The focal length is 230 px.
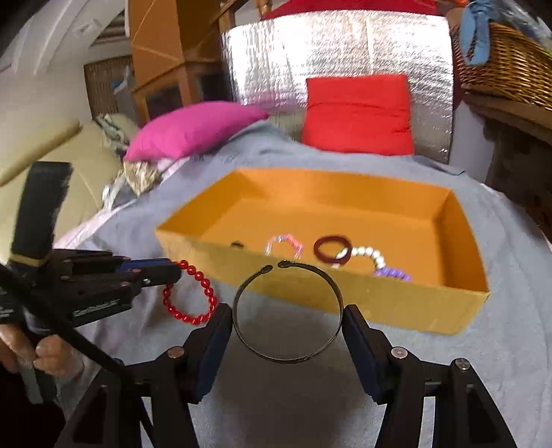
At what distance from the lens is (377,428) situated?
0.333ft

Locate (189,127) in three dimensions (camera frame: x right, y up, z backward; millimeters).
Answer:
(-234, 265, -552)

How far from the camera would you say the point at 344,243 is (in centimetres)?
26.7

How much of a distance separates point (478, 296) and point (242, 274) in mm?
219

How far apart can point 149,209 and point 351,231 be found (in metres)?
0.46

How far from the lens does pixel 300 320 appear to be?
200 mm

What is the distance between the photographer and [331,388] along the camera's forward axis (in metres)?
0.14

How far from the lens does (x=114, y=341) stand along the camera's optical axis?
0.649 feet

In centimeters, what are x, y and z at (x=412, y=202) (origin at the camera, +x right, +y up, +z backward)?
(20.1, 3.6, -29.6)

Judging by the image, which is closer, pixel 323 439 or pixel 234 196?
pixel 323 439

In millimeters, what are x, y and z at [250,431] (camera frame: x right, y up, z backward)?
(-21, -152, -116)

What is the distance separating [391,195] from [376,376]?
0.972ft

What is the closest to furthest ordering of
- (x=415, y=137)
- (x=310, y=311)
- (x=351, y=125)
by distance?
(x=310, y=311) < (x=351, y=125) < (x=415, y=137)

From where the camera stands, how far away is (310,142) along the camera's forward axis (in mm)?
763

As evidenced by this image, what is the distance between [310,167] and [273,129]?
0.752 feet

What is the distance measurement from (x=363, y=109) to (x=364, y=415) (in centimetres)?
84.3

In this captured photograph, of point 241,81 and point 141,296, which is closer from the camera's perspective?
point 141,296

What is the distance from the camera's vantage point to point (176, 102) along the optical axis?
35.57 inches

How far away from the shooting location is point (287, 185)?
1.257ft

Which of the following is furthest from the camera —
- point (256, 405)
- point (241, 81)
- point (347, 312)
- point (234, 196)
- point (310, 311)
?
point (241, 81)

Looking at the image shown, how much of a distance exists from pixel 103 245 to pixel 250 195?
34.6 centimetres

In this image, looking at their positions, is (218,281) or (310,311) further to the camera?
(218,281)

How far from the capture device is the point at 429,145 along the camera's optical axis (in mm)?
757
